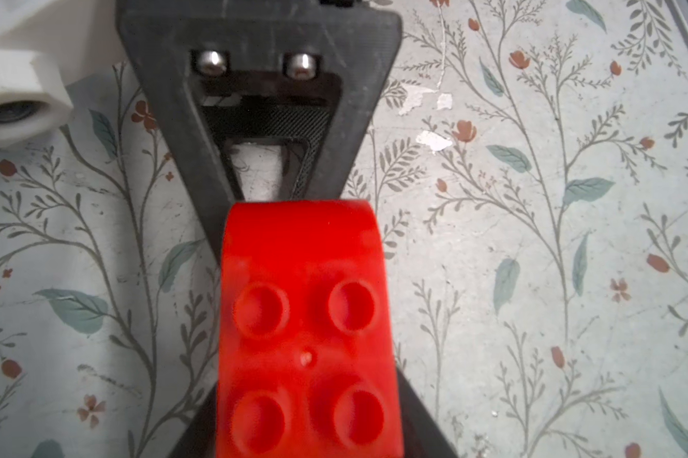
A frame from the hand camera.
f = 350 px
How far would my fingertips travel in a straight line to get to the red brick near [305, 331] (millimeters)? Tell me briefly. Straight-line range from the fingertips to the red brick near [305, 331]: 39 mm.
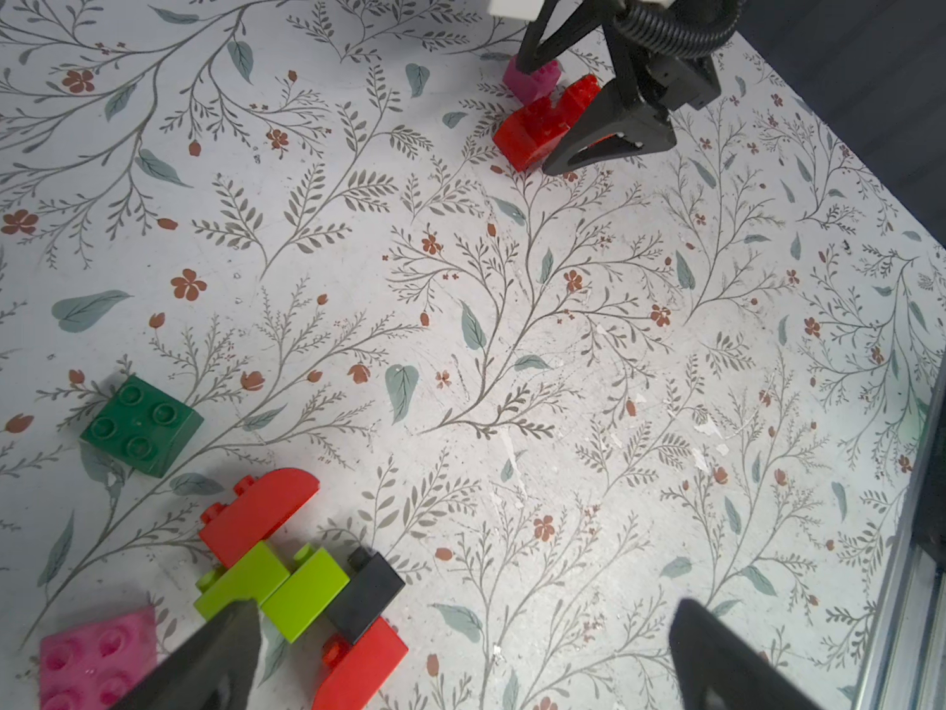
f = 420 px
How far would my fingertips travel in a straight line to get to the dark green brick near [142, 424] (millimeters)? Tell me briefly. Straight-line range from the fingertips to the dark green brick near [142, 424]: 173 mm.
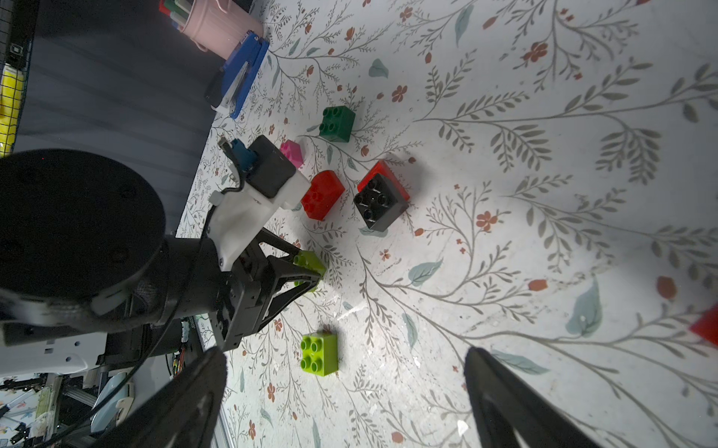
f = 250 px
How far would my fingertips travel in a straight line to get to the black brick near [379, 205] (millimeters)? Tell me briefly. Straight-line range from the fingertips to the black brick near [379, 205]: 123 mm.
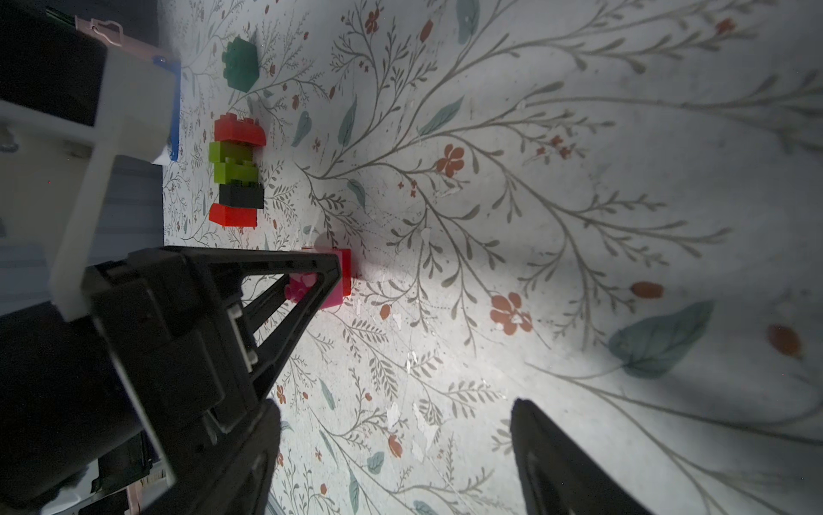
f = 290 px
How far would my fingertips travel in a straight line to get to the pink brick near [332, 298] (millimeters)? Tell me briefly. Straight-line range from the fingertips to the pink brick near [332, 298]: 105 mm.
